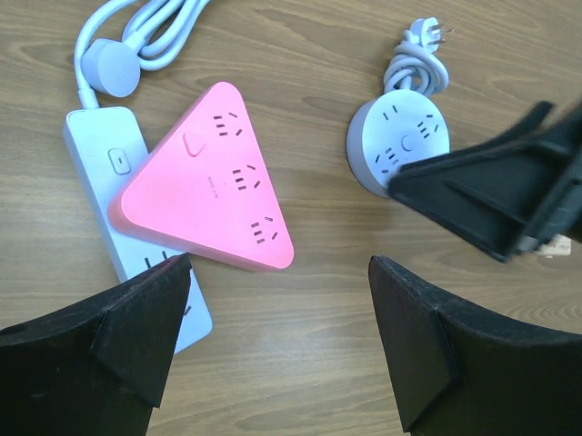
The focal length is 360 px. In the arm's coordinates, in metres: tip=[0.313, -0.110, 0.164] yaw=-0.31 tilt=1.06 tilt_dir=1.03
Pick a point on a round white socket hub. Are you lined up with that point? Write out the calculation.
Round white socket hub: pixel (405, 136)
Where the gripper would land if lowered straight down: (221, 264)
Gap right in the image ~ 0.162 m
Gap up in the image ~ 0.116 m
Image right, in the arm's axes = (cos(yaw), sin(yaw)) = (cos(-0.31), sin(-0.31)) = (0.952, -0.305)
Image up, in the arm's axes = (-sin(yaw), cos(yaw)) = (0.305, 0.952)
Move = gap right * image right + gap up * image up = 0.162 * (0.952, -0.305) + 0.116 * (0.305, 0.952) = (0.190, 0.061) m
Target = tip + move = (0.313, -0.110) + (0.190, 0.061) = (0.503, -0.049) m
Distance to move = sqrt(0.190**2 + 0.061**2) = 0.200 m
Lined up (within 0.02 m)? 0.200 >= 0.02, so no
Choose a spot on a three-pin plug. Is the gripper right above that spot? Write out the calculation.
Three-pin plug: pixel (427, 34)
Where the gripper would land if lowered straight down: (221, 264)
Gap right in the image ~ 0.202 m
Gap up in the image ~ 0.232 m
Image right, in the arm's axes = (cos(yaw), sin(yaw)) = (cos(-0.31), sin(-0.31)) = (0.952, -0.305)
Image up, in the arm's axes = (-sin(yaw), cos(yaw)) = (0.305, 0.952)
Move = gap right * image right + gap up * image up = 0.202 * (0.952, -0.305) + 0.232 * (0.305, 0.952) = (0.263, 0.159) m
Target = tip + move = (0.313, -0.110) + (0.263, 0.159) = (0.576, 0.049) m
Distance to move = sqrt(0.263**2 + 0.159**2) = 0.307 m
Lined up (within 0.02 m)? 0.307 >= 0.02, so no
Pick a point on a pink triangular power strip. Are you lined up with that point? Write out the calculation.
Pink triangular power strip: pixel (214, 186)
Where the gripper would land if lowered straight down: (221, 264)
Gap right in the image ~ -0.012 m
Gap up in the image ~ 0.053 m
Image right, in the arm's axes = (cos(yaw), sin(yaw)) = (cos(-0.31), sin(-0.31)) = (0.952, -0.305)
Image up, in the arm's axes = (-sin(yaw), cos(yaw)) = (0.305, 0.952)
Move = gap right * image right + gap up * image up = -0.012 * (0.952, -0.305) + 0.053 * (0.305, 0.952) = (0.005, 0.054) m
Target = tip + move = (0.313, -0.110) + (0.005, 0.054) = (0.318, -0.056) m
Distance to move = sqrt(0.005**2 + 0.054**2) = 0.054 m
Lined up (within 0.02 m)? 0.054 >= 0.02, so no
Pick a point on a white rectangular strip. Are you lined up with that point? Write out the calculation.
White rectangular strip: pixel (100, 159)
Where the gripper would land if lowered straight down: (221, 264)
Gap right in the image ~ -0.083 m
Gap up in the image ~ 0.067 m
Image right, in the arm's axes = (cos(yaw), sin(yaw)) = (cos(-0.31), sin(-0.31)) = (0.952, -0.305)
Image up, in the arm's axes = (-sin(yaw), cos(yaw)) = (0.305, 0.952)
Move = gap right * image right + gap up * image up = -0.083 * (0.952, -0.305) + 0.067 * (0.305, 0.952) = (-0.059, 0.089) m
Target = tip + move = (0.313, -0.110) + (-0.059, 0.089) = (0.254, -0.021) m
Distance to move = sqrt((-0.059)**2 + 0.089**2) = 0.107 m
Lined up (within 0.02 m)? 0.107 >= 0.02, so no
